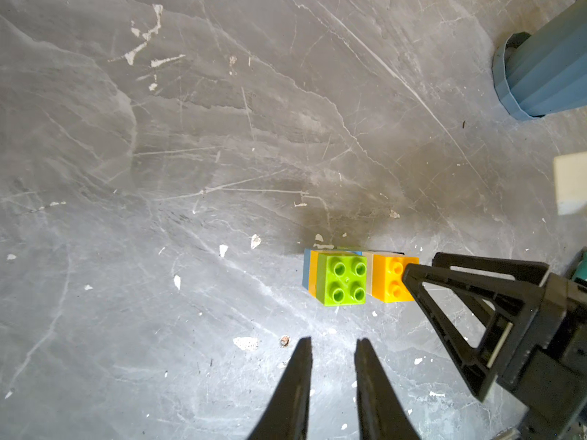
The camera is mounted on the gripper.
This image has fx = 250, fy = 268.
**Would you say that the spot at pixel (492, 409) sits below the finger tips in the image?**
yes

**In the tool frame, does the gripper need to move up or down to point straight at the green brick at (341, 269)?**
down

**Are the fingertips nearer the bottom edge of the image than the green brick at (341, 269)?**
yes

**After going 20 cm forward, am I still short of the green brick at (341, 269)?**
no

